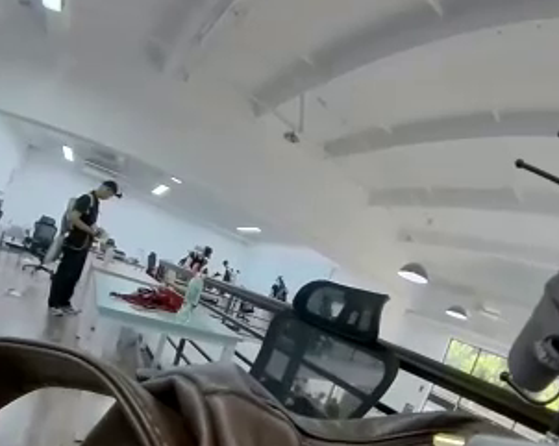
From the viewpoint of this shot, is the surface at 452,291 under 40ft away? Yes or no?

Yes

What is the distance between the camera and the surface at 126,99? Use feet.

11.4ft

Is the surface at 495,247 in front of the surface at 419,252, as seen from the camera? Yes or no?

Yes

